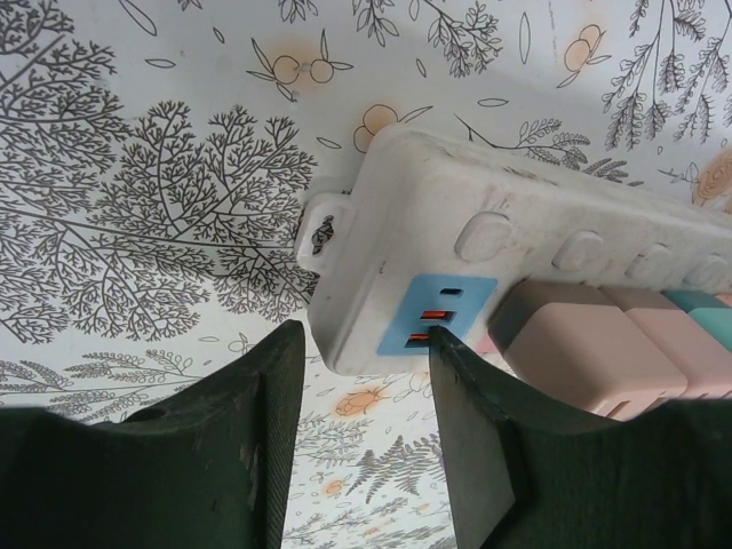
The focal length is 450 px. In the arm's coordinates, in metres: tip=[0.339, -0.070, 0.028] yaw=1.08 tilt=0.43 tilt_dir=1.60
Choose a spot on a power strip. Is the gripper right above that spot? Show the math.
Power strip: pixel (435, 195)
Going straight down, the gripper lands at: (365, 331)
Offset right in the image ≈ 0.012 m
Offset up in the image ≈ 0.055 m
Image right, in the arm's axes = (cos(yaw), sin(yaw)) = (cos(1.08), sin(1.08)) = (0.471, 0.882)
Image up, in the arm's axes = (-sin(yaw), cos(yaw)) = (-0.882, 0.471)
Move = offset right × image right + offset up × image up = 0.012 × (0.471, 0.882) + 0.055 × (-0.882, 0.471) = (-0.043, 0.036) m
Target = tip + move = (0.339, -0.070) + (-0.043, 0.036) = (0.296, -0.034) m
Length of the move = √((-0.043)² + 0.036²) = 0.056 m
Lined up (within 0.02 m)? 0.056 ≥ 0.02, so no
